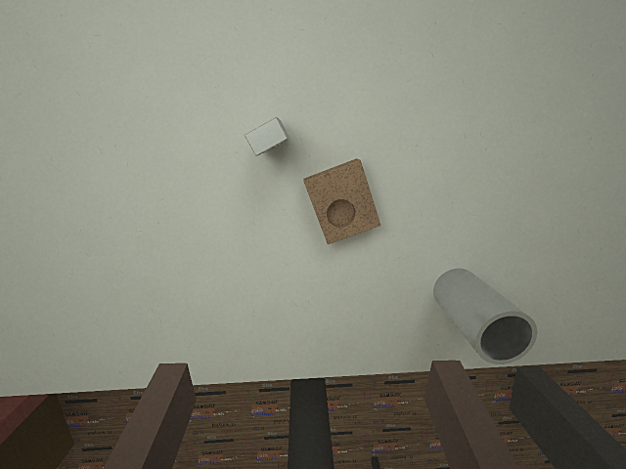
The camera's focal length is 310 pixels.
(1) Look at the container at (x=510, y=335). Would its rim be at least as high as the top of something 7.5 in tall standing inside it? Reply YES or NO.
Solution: NO
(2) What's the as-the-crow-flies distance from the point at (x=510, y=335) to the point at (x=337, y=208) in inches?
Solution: 8.8
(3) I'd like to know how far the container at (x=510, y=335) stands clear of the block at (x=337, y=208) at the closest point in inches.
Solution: 4.4
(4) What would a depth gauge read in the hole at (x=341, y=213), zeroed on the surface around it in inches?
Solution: 0.5
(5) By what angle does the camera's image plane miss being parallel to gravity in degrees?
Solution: 72
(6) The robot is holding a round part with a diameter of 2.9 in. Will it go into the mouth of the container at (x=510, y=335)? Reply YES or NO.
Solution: NO
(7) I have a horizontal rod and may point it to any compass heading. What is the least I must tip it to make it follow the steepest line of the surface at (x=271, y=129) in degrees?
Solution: 0
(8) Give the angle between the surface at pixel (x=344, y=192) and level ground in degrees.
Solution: 0
